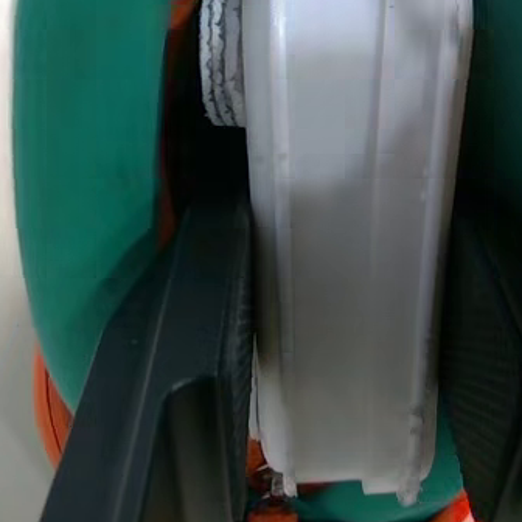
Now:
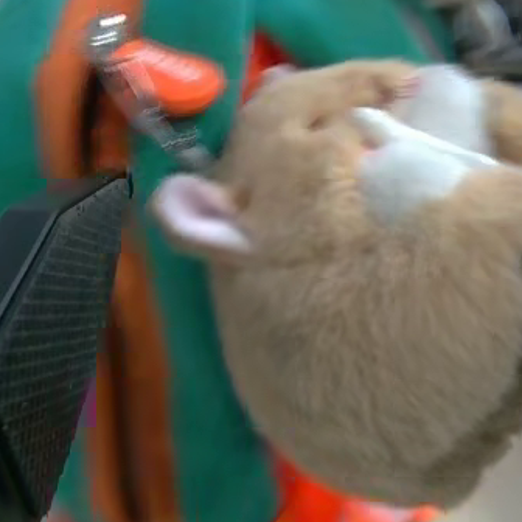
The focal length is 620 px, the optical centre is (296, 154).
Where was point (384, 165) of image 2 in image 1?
out of view
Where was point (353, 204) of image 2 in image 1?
out of view
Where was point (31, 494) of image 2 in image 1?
on the gripper
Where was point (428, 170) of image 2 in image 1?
out of view
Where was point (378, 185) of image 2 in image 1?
out of view
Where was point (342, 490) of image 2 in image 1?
moved
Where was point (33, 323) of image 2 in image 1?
on the gripper
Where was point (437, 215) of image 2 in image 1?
out of view
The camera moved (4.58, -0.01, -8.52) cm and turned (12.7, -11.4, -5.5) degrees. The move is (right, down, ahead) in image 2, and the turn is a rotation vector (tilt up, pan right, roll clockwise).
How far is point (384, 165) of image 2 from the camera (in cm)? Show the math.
In image 1: out of view, so can't triangulate
Estimated depth ≈ 9.3 cm
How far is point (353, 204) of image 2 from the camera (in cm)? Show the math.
In image 1: out of view, so can't triangulate
Estimated depth ≈ 9.0 cm
